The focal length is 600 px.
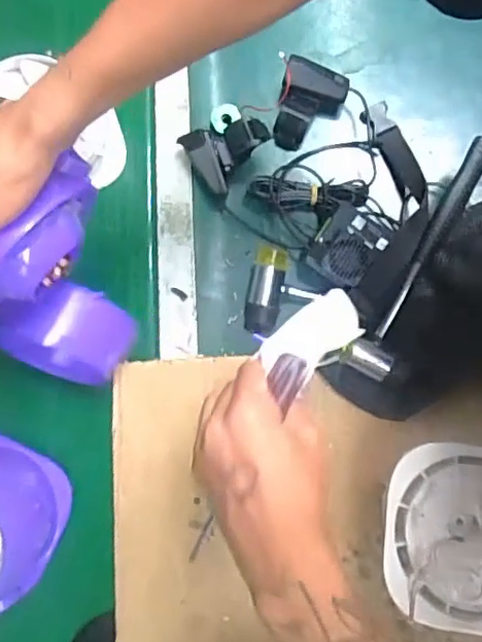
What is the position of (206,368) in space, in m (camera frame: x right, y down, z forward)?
(-0.034, 0.042, 0.628)

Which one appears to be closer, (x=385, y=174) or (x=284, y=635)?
(x=284, y=635)

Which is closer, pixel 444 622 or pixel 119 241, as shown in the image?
pixel 444 622

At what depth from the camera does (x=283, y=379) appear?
368mm

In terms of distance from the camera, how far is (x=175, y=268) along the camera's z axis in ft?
2.12

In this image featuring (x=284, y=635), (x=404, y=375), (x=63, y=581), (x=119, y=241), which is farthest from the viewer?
(x=63, y=581)

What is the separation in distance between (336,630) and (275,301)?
0.34 meters

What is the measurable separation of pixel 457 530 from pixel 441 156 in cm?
38.5

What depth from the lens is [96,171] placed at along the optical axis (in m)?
0.62

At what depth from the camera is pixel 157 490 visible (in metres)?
0.63

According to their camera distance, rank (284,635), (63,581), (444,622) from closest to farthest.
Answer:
1. (284,635)
2. (444,622)
3. (63,581)

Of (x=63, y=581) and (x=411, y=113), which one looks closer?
(x=411, y=113)

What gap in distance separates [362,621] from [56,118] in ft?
1.01

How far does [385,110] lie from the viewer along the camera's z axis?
25.20 inches

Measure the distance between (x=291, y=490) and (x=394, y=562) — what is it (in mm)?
219

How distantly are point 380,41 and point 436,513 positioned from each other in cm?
48.3

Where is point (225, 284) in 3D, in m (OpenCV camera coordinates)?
(-0.016, -0.044, 0.642)

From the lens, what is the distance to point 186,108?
2.046 ft

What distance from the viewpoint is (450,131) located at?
64.8cm

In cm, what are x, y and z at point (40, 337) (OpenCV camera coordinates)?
(-16.2, 0.9, 50.4)

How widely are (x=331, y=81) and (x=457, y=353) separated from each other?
303 millimetres

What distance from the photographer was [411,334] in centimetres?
59.4

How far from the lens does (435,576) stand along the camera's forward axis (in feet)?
1.71
